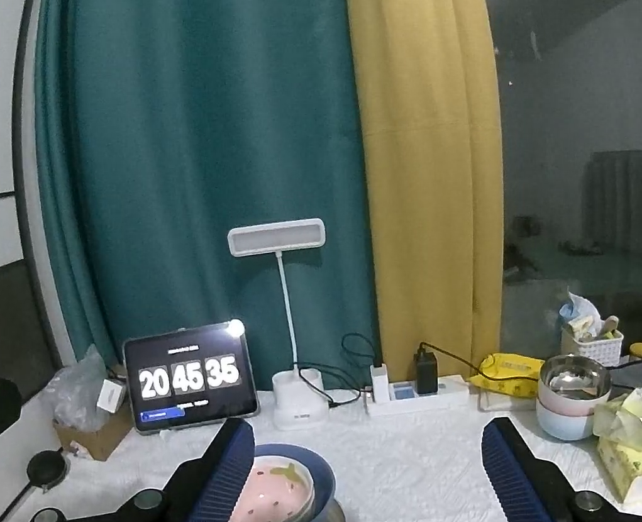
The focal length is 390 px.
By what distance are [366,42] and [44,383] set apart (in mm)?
828

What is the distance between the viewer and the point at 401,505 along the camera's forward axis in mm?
419

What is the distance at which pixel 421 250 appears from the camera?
2.041ft

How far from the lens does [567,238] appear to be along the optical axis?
846mm

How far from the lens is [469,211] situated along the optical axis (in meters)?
0.589

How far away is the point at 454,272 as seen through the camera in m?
0.626

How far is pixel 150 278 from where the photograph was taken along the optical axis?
0.726 metres

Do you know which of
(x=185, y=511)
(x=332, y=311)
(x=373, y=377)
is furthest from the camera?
(x=332, y=311)

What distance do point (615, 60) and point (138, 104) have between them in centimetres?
115.8

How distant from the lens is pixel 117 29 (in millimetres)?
599

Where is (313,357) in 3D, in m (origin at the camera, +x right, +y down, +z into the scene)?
(-0.016, 0.182, 0.720)

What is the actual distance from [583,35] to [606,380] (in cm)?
87.0

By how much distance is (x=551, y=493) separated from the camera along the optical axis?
0.063 m

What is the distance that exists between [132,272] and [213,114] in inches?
13.47

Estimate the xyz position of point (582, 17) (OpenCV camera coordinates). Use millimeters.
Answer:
(648, -690, 703)

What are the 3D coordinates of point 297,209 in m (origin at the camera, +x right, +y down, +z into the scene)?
(-0.043, -0.091, 0.677)

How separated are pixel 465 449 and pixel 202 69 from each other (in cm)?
78.7

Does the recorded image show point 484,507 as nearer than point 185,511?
No

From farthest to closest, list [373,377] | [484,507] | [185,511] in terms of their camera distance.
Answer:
1. [373,377]
2. [484,507]
3. [185,511]

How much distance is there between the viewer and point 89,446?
54.4 cm

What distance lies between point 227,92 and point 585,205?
0.878 m

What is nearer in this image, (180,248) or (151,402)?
(151,402)
